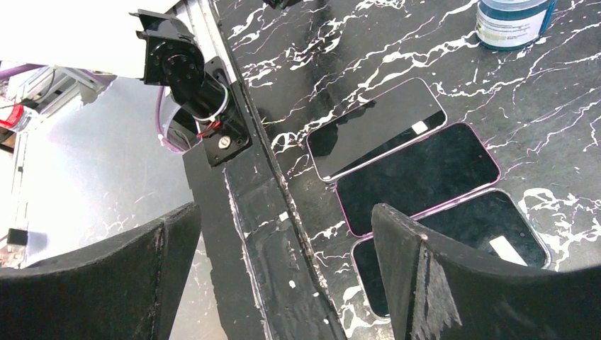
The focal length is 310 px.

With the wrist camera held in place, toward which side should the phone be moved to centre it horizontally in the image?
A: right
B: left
B: left
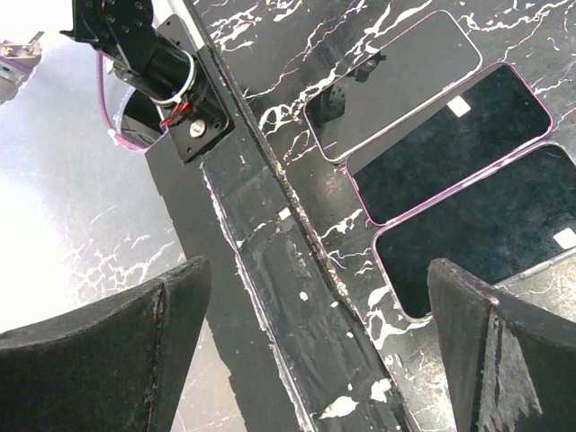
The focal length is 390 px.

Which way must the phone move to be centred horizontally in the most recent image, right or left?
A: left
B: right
A: left
